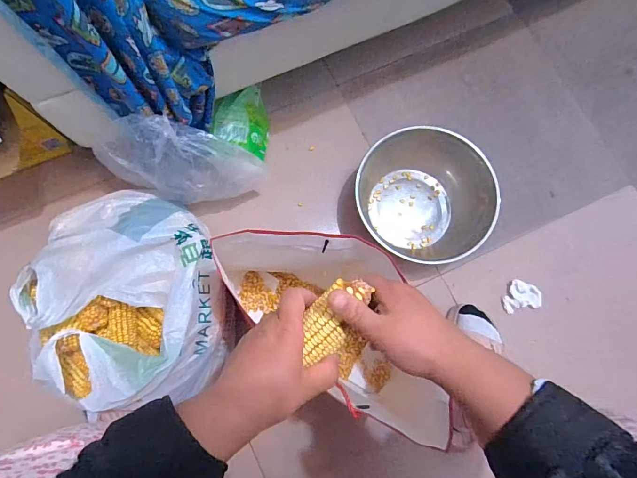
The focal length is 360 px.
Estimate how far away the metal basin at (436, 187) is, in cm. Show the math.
Edge pixels: (354, 195), (500, 195)
Real span: about 31.0 cm
Apparent span = 500 - 354 = 146 px
Distance from the camera = focal length * real span / apparent span = 360 * 31.0 / 146 = 76.4 cm
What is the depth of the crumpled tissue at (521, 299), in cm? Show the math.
Edge pixels: (501, 298), (542, 298)
Real span: about 8.6 cm
Apparent span = 542 - 501 = 41 px
Distance from the camera = focal length * real span / apparent span = 360 * 8.6 / 41 = 75.5 cm
